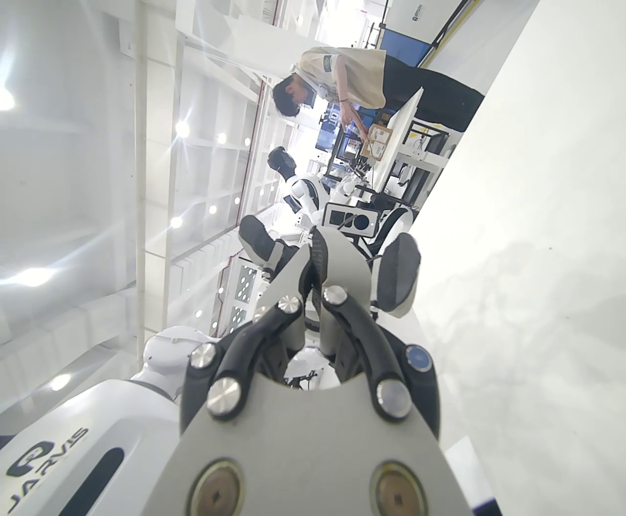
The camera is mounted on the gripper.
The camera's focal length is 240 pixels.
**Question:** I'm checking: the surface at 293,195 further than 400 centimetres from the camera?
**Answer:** no

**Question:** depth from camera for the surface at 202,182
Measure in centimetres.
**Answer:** roughly 422.5 centimetres

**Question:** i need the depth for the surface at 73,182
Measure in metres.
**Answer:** roughly 2.525 metres

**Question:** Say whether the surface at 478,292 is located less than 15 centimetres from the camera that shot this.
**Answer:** no

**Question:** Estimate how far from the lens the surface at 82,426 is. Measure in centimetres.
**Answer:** roughly 27.7 centimetres

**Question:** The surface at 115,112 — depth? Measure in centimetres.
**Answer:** roughly 267.8 centimetres

